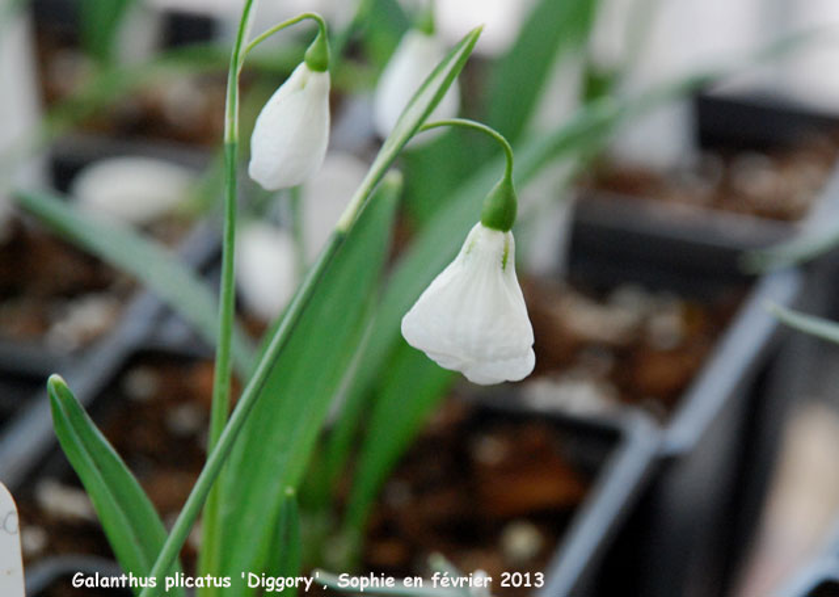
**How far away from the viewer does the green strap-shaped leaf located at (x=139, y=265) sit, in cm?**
about 29.6 cm

